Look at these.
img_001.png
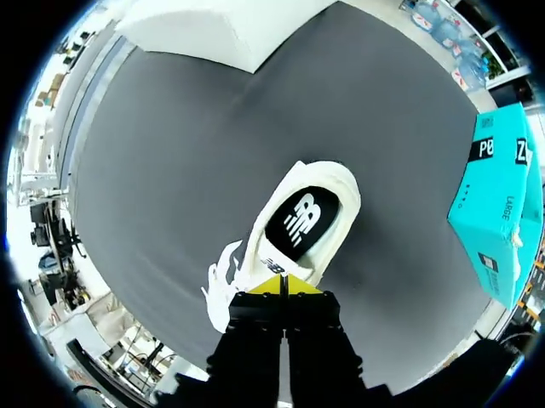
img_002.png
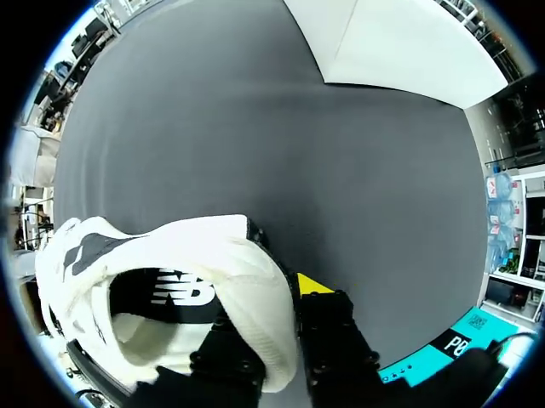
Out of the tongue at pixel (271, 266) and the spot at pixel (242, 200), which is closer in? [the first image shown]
The tongue at pixel (271, 266)

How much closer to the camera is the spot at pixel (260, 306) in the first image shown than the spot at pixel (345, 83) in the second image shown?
89 millimeters

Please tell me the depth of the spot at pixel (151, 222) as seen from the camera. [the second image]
150 millimeters

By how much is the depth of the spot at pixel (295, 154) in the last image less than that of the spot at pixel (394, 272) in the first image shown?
83 millimeters

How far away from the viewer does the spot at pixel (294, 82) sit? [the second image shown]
157 millimeters

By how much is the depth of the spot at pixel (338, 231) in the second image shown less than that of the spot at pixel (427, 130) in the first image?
47 millimeters

